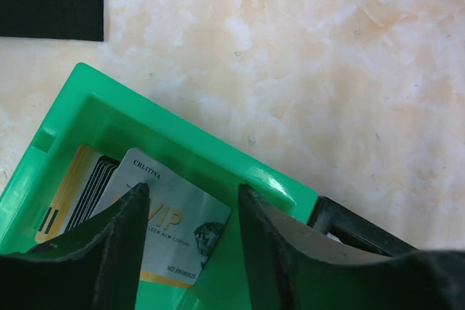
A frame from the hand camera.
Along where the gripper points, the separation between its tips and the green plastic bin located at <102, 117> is 1.8 centimetres.
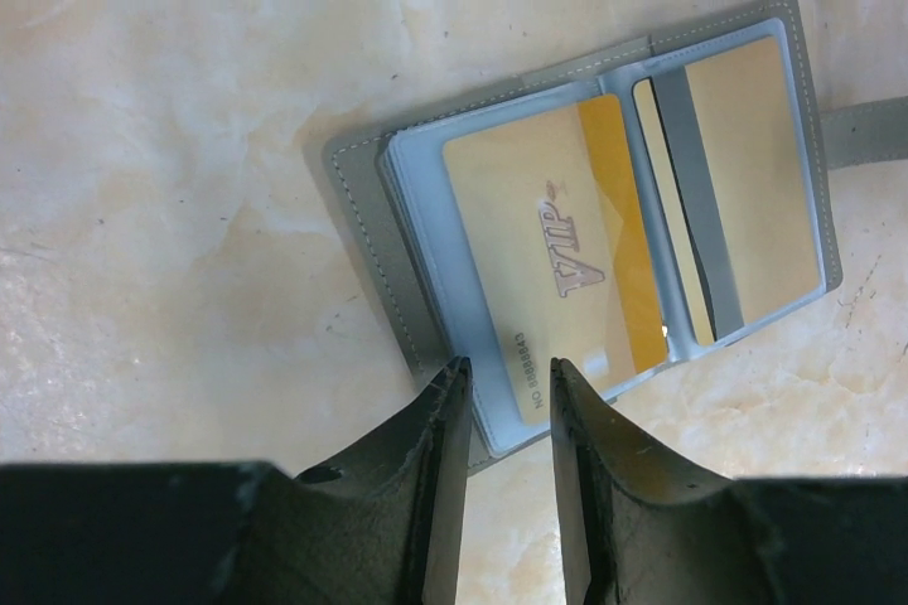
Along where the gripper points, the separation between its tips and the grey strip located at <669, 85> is 6.8 centimetres.
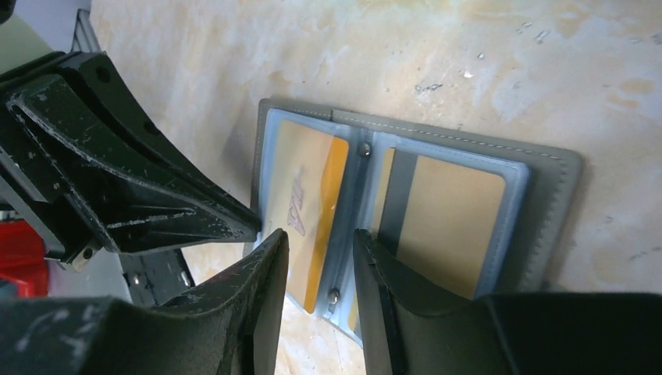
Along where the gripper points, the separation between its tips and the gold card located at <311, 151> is 3.6 centimetres.
